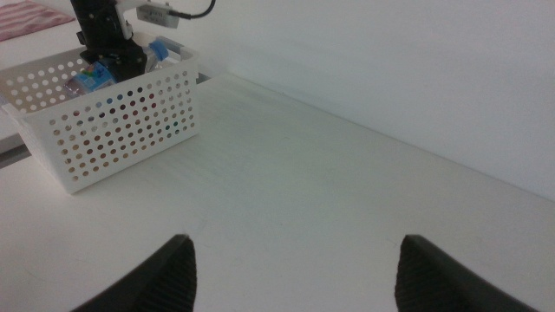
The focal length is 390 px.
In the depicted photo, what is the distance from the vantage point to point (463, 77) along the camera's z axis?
551 mm

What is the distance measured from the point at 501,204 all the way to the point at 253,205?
0.344 metres

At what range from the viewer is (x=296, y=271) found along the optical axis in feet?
1.518

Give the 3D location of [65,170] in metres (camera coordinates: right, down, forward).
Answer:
(-0.289, 0.020, 0.538)

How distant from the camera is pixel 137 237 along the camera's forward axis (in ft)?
1.674

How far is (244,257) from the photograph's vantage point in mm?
480

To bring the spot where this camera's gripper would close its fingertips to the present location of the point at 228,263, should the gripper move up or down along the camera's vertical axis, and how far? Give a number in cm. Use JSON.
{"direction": "down", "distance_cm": 9.9}

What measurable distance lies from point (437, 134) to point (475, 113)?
0.228 ft

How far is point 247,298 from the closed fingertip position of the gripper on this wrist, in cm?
34.4

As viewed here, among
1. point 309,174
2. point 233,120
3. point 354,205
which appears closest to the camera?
point 354,205

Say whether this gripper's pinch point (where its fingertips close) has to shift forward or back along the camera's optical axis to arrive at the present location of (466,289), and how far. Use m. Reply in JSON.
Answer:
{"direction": "back", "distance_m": 0.035}

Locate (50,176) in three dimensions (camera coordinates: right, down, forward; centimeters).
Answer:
(-34.9, 3.2, 60.7)

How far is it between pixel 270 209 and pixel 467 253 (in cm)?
25.3

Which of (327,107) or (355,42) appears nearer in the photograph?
(355,42)

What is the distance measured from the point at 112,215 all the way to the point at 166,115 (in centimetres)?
17.6

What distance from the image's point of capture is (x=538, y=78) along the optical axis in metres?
0.490

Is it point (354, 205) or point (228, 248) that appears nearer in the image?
point (228, 248)

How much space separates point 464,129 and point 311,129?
0.246 meters

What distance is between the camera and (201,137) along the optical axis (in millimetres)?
688

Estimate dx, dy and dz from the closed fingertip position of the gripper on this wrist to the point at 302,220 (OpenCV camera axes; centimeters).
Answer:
(2.7, 5.6, 40.9)

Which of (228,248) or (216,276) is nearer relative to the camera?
(216,276)

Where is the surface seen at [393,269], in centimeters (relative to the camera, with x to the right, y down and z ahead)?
(13.6, 13.3, 46.3)

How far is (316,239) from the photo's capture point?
501 mm

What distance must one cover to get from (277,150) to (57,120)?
0.321 meters

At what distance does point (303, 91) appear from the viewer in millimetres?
770

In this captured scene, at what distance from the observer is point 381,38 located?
1.987ft

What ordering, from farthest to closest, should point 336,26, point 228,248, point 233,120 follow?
1. point 233,120
2. point 336,26
3. point 228,248
